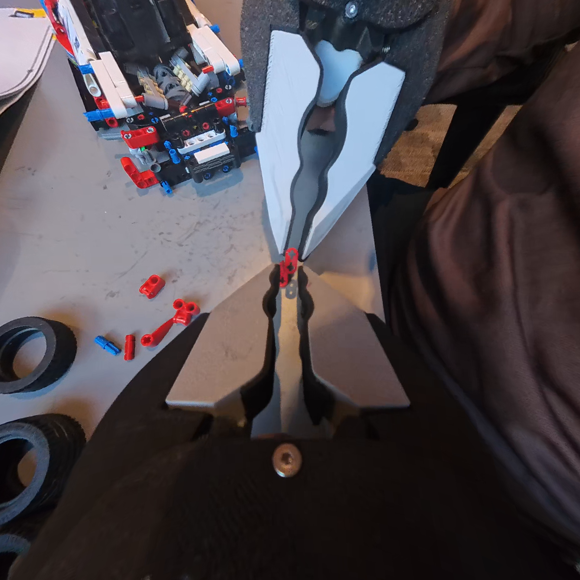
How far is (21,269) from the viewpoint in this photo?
16.8 cm

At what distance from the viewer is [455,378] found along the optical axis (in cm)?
17.7

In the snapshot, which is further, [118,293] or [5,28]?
[5,28]

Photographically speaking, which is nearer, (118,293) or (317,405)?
(317,405)

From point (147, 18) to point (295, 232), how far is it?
0.572 ft

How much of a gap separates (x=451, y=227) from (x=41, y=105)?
379 millimetres

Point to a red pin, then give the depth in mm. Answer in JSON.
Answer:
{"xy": [129, 346], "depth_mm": 150}

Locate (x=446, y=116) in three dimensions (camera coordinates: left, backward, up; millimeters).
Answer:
(-784, -1215, 867)

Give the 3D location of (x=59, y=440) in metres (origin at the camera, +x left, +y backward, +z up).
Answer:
(0.116, -0.122, -0.075)

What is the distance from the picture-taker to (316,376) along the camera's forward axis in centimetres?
7.1

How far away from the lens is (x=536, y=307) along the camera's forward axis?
141mm

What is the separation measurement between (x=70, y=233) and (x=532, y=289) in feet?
1.019

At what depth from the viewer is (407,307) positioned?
9.06 inches

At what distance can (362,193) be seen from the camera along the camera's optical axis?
20.1cm

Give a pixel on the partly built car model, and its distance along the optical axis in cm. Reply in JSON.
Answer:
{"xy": [156, 103], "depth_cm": 17.9}

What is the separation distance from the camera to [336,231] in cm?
18.9

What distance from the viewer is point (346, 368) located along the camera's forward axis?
74 mm

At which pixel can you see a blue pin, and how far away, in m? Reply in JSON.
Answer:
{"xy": [107, 345], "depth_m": 0.149}

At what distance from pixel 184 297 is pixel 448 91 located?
0.330 meters

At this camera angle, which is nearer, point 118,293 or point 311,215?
point 311,215
